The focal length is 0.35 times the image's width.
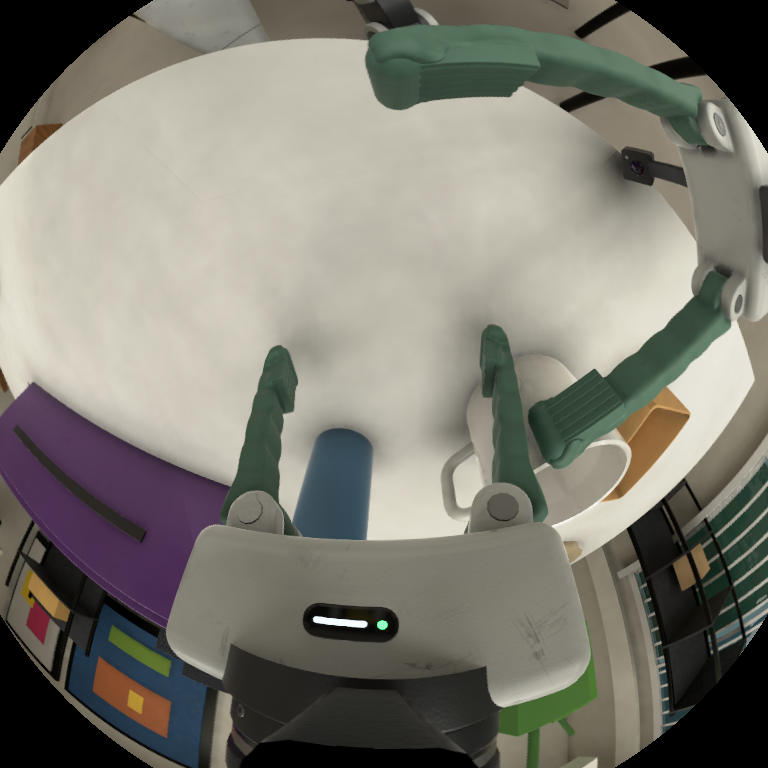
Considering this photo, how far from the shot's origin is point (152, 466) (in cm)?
29.8

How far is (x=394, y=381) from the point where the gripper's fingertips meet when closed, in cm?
4.3

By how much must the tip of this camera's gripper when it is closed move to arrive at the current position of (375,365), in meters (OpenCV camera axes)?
(-0.007, 0.005, 0.031)

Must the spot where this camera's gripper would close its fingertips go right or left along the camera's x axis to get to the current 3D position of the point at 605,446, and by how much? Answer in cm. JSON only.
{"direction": "right", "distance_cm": 16.9}

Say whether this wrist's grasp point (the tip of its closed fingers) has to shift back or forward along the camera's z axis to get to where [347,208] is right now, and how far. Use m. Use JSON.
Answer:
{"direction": "back", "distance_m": 0.035}

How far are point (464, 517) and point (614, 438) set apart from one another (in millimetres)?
119

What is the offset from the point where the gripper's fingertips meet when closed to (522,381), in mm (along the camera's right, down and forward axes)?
(96, 18, -5)

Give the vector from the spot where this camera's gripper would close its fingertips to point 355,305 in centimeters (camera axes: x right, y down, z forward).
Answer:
(-2.0, -3.4, 0.3)

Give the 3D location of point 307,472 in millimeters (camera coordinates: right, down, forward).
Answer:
(-64, 74, 212)

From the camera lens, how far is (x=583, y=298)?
16.3cm

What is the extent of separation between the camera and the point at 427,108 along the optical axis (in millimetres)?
99

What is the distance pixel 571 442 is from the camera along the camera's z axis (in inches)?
3.39

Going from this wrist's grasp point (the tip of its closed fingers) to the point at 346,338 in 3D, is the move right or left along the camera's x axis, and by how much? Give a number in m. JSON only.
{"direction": "left", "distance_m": 0.028}

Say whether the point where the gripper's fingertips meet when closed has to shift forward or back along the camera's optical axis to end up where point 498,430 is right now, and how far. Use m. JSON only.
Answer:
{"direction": "back", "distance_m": 0.074}

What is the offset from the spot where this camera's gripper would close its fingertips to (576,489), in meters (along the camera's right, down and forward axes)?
(0.162, 0.108, -0.001)

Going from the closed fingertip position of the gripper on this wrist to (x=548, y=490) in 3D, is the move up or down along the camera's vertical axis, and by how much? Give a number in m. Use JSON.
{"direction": "down", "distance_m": 0.113}

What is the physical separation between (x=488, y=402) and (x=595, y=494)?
0.12 metres

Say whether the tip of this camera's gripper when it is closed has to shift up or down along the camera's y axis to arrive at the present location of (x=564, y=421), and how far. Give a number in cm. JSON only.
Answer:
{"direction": "down", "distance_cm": 3.5}

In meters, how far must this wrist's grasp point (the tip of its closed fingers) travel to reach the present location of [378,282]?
0.05

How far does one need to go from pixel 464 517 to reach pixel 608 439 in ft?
0.38
